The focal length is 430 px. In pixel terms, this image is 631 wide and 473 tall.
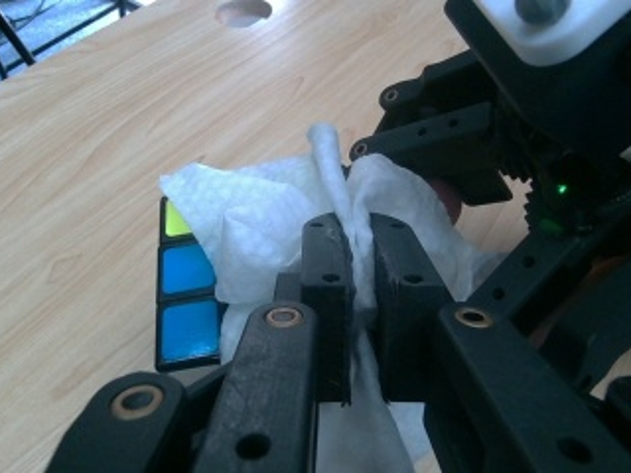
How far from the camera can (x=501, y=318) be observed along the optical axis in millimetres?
71

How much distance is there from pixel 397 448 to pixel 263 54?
1.017ft

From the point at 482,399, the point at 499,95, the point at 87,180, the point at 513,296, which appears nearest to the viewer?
the point at 482,399

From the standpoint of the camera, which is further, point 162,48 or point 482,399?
point 162,48

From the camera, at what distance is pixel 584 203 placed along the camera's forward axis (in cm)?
9.6

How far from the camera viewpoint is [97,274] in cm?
22.3

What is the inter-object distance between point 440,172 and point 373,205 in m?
0.039

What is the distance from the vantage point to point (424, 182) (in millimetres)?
141

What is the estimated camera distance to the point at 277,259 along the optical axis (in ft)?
0.360

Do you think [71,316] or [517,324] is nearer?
[517,324]

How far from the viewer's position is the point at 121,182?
0.853 ft

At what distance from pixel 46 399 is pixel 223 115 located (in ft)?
0.638

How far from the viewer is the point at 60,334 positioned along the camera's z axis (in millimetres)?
205

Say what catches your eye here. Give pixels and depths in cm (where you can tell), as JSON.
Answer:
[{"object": "puzzle cube", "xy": [188, 296]}, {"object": "white wipe", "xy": [261, 217], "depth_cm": 11.7}]

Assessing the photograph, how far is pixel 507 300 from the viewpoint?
0.101 m

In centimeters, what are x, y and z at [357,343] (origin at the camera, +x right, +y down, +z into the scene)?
(0.9, 2.3, 9.1)

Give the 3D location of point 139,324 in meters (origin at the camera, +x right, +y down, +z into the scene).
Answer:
(-0.085, 0.042, 0.206)

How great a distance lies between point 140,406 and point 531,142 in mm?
108
